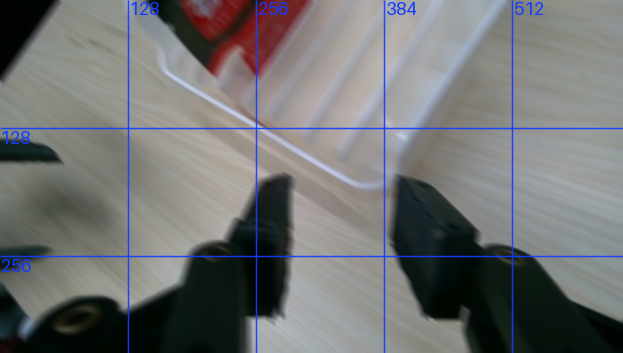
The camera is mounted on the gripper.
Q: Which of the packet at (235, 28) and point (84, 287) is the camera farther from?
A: Of the packet at (235, 28) and point (84, 287), the camera is farther from point (84, 287).
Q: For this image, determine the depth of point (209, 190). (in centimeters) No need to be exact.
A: Seen from the camera, point (209, 190) lies at a depth of 28 centimetres.
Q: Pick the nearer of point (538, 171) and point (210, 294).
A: Looking at point (538, 171) and point (210, 294), what sits nearer the lens is point (210, 294).
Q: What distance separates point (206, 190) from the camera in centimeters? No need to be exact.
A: In camera coordinates, point (206, 190) has a depth of 28 centimetres.
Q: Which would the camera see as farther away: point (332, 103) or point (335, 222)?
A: Given point (332, 103) and point (335, 222), the farther one from the lens is point (335, 222).
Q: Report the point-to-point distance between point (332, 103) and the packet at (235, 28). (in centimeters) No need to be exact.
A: Point (332, 103) and the packet at (235, 28) sit about 7 centimetres from each other.
